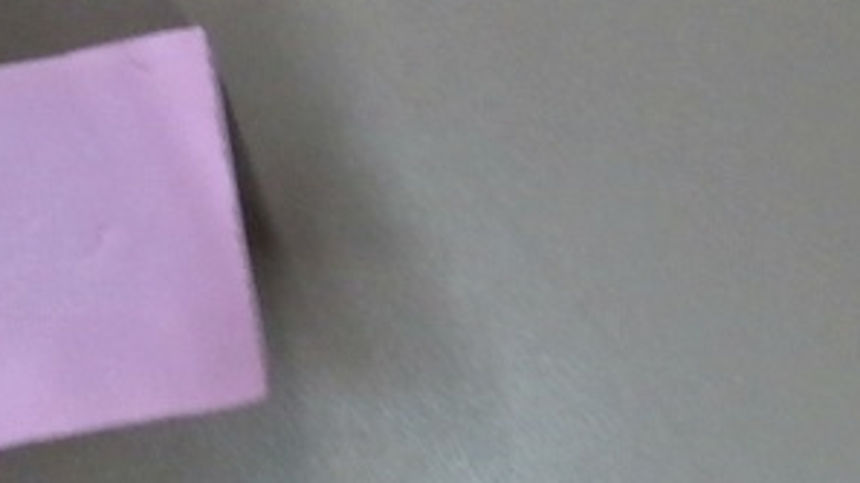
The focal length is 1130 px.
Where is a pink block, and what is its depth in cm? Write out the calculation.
Location: (41, 264)
Edges: (5, 67), (72, 431)
Size in pixels = sqrt((72 - 5)^2 + (431 - 67)^2) = 370 px
True size: about 5.8 cm
Depth = focal length * true size / size in pixels = 1130 * 5.8 / 370 = 17.7 cm
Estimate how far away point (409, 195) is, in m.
0.24
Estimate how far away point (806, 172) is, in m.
0.24
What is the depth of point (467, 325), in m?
0.24
